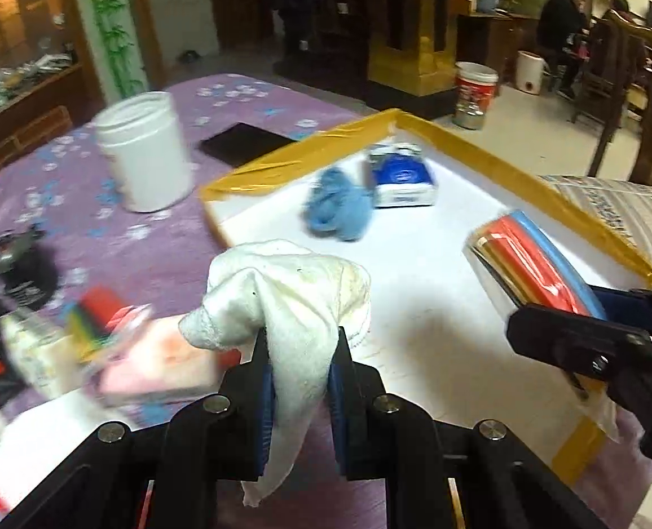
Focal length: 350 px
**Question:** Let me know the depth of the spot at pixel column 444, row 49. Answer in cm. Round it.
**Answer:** 168

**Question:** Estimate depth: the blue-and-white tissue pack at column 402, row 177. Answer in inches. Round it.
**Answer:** 11

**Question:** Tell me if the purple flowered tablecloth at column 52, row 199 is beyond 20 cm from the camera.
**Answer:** yes

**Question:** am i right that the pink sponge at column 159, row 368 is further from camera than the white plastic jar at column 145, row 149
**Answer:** no

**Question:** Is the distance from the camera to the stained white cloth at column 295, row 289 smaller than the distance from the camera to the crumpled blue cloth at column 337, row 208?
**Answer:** yes

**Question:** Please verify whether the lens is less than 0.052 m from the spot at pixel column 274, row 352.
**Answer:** no

